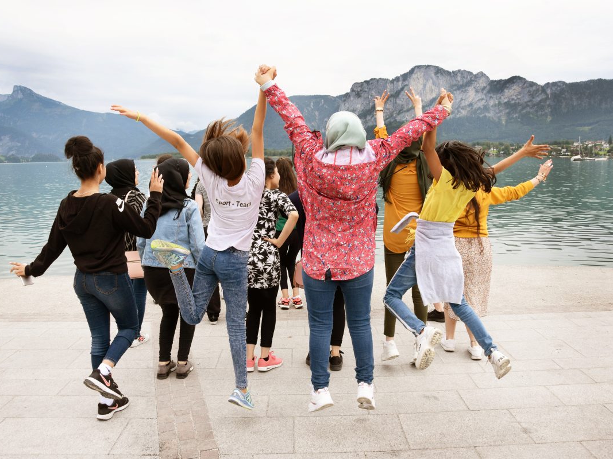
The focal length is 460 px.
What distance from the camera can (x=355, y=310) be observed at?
112 inches

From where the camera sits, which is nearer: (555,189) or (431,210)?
(431,210)

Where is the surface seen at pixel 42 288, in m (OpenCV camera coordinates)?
(-4.01, 0.90, 7.04)

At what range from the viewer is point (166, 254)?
296cm

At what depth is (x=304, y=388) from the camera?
3686 mm

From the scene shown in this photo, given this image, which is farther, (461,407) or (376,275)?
(376,275)

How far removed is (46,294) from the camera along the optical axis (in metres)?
6.76

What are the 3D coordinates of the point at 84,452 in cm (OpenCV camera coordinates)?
(-137, 138, 285)

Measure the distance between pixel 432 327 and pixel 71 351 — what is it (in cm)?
355

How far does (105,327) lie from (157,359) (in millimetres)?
1124

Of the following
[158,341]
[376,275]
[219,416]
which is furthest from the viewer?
[376,275]

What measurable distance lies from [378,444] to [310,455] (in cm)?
44

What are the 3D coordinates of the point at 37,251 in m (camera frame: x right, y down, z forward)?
(-10.94, 0.88, 18.90)

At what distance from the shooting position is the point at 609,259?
15.2 meters

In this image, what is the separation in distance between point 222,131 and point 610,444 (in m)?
3.30

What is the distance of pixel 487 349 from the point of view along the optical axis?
3159 millimetres

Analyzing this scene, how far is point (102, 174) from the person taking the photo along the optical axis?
10.6 ft

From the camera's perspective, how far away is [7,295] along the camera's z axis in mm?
6714

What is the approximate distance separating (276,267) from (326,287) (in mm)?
1090

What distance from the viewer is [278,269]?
152 inches

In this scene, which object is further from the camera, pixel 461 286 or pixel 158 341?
pixel 158 341

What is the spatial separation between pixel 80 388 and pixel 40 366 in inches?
27.6

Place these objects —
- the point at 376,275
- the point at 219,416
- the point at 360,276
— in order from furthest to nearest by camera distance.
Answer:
the point at 376,275 → the point at 219,416 → the point at 360,276
